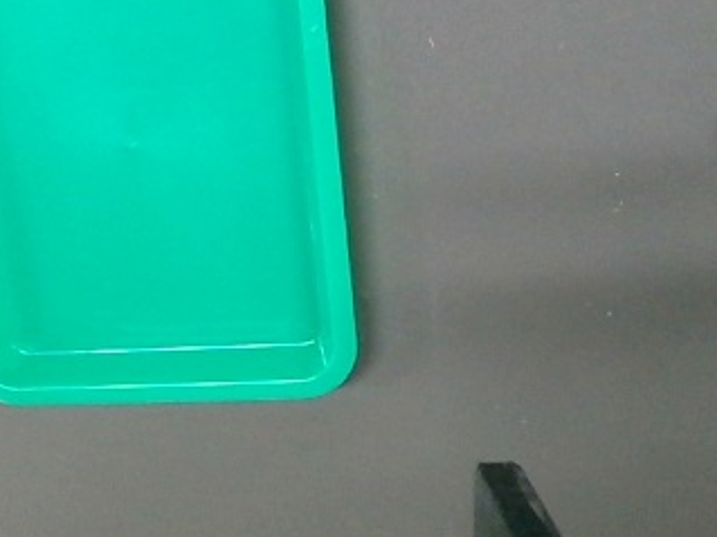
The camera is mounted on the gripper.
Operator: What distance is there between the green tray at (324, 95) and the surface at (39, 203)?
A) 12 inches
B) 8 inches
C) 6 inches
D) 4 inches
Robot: B)
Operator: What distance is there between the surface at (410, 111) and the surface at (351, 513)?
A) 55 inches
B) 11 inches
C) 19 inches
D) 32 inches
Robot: B)
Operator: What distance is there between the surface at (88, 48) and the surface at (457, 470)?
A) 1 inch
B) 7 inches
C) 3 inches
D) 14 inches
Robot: D)
